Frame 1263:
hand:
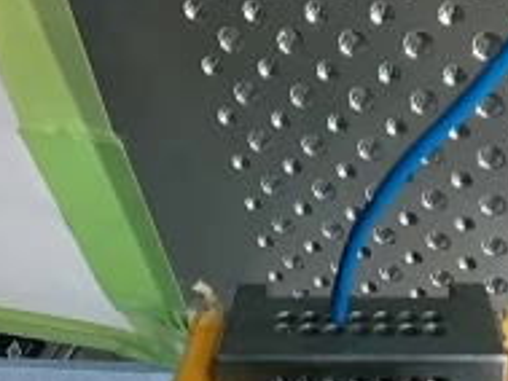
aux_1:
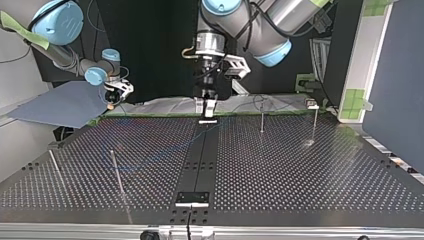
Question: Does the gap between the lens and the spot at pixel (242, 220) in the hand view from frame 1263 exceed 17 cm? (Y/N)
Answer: Y.

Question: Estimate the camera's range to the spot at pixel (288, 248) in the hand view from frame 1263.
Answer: 32.2 cm.

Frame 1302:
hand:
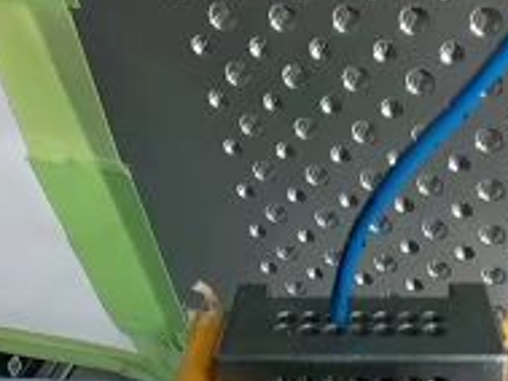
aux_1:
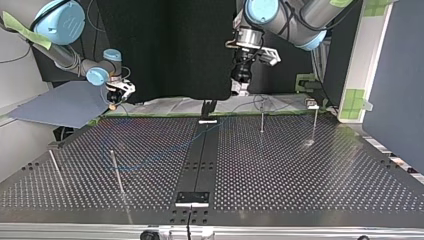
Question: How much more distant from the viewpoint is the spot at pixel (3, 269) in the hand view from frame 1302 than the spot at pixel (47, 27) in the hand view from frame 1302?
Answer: 12.5 cm.

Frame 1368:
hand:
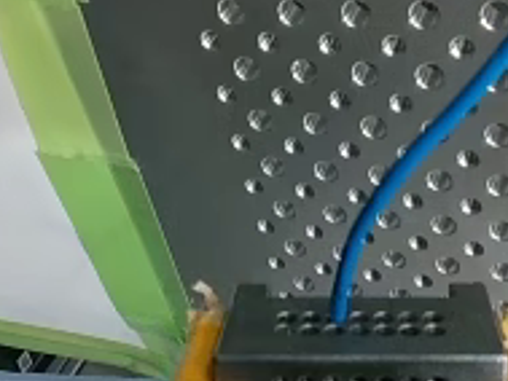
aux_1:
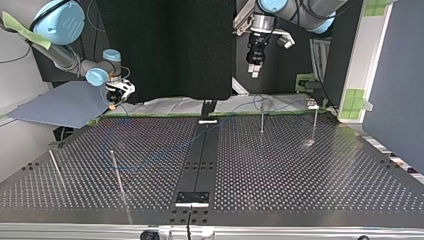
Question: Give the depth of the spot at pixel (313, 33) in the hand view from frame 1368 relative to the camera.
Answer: 24.9 cm.

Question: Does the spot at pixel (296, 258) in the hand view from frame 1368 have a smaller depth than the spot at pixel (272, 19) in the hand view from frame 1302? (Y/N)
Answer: N.

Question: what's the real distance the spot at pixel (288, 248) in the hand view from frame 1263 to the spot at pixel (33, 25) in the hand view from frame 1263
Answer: 12.3 cm.

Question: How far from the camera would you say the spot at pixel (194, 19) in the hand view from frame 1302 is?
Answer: 26.1 cm.

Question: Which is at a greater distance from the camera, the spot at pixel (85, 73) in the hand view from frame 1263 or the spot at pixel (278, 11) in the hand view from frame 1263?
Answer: The spot at pixel (85, 73) in the hand view from frame 1263.

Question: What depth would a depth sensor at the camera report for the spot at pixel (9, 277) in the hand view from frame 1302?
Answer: 41.6 cm.

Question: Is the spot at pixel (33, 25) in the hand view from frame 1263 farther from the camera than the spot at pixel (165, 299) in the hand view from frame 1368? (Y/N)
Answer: N.

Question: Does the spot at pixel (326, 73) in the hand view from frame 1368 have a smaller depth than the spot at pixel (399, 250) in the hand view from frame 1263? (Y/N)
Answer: Y.

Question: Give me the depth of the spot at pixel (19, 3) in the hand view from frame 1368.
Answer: 29.0 cm.

